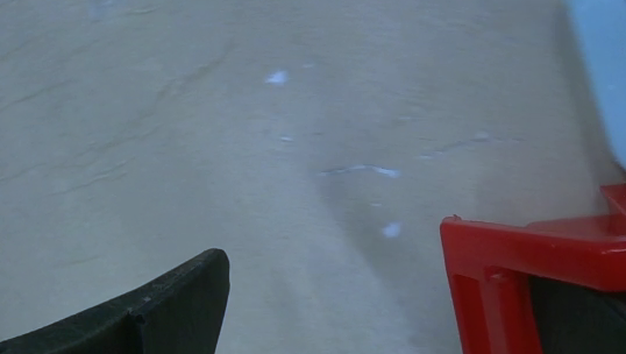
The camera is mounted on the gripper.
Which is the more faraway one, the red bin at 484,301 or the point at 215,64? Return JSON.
{"estimate": "point at 215,64"}
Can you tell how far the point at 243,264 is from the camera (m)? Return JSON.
{"estimate_m": 0.213}
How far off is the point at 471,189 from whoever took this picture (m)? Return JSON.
{"estimate_m": 0.172}
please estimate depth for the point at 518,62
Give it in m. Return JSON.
{"estimate_m": 0.161}
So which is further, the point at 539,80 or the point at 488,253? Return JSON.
{"estimate": "point at 539,80"}
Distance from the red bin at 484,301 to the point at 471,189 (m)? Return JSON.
{"estimate_m": 0.051}
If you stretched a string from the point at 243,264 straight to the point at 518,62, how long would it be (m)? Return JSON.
{"estimate_m": 0.132}
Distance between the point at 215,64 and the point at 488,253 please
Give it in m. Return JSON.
{"estimate_m": 0.132}
